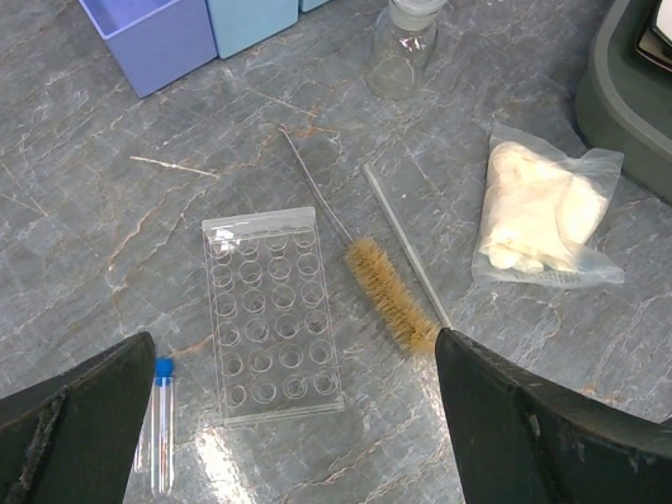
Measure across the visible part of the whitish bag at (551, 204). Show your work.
Real size ≈ 9.8 cm
Endpoints: (546, 284), (556, 149)
Apparent size = √((556 - 546)² + (284 - 149)²) = 135 px
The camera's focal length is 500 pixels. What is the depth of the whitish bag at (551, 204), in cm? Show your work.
Depth = focal length · real size / apparent size = 500 · 9.8 / 135 = 36.3 cm
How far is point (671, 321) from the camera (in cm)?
34.8
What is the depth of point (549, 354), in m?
0.342
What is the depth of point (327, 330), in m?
0.343
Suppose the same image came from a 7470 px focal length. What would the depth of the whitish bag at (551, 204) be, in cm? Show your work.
Depth = focal length · real size / apparent size = 7470 · 9.8 / 135 = 542.3 cm
